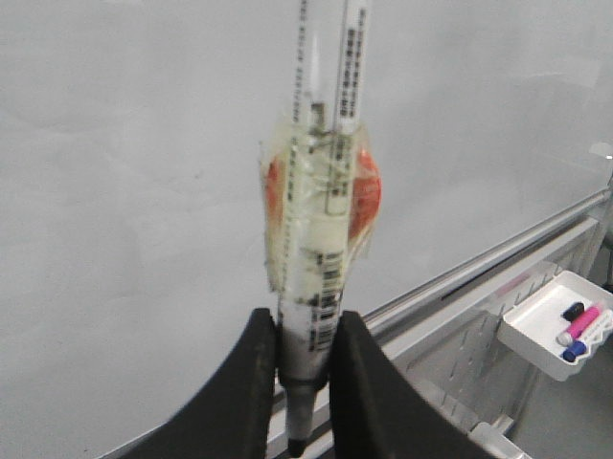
Depth check: which is nearer the camera, the white barcode-labelled marker pen at (320, 240) or the white accessory tray at (556, 326)?
[A] the white barcode-labelled marker pen
[B] the white accessory tray
[A] the white barcode-labelled marker pen
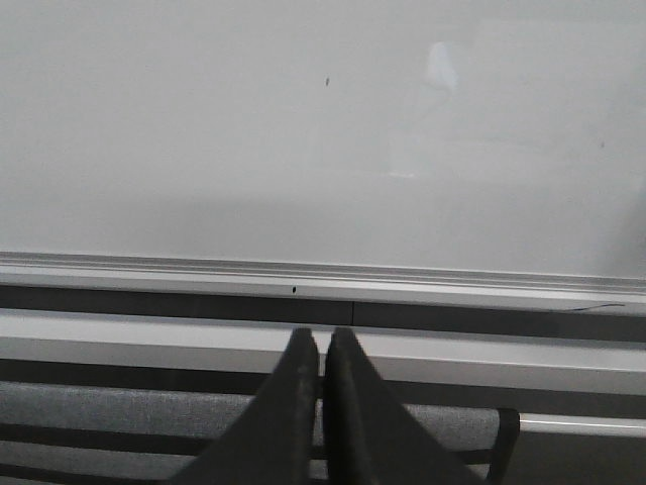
Depth check: which is nearer the camera, the whiteboard at (323, 132) or the spot at (197, 418)?
[A] the whiteboard at (323, 132)
[B] the spot at (197, 418)
[A] the whiteboard at (323, 132)
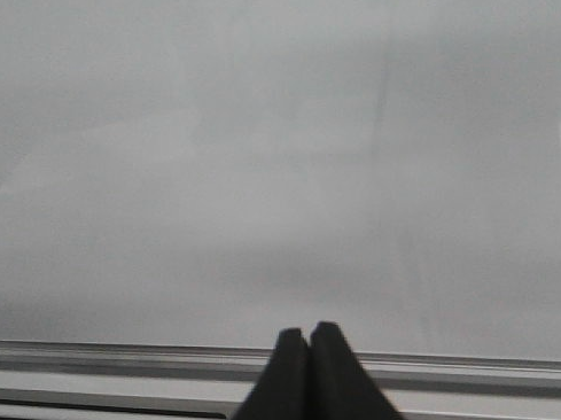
Depth check: which is nearer the camera, the board at (308, 125) or the spot at (163, 287)?
[A] the spot at (163, 287)
[B] the board at (308, 125)
[B] the board at (308, 125)
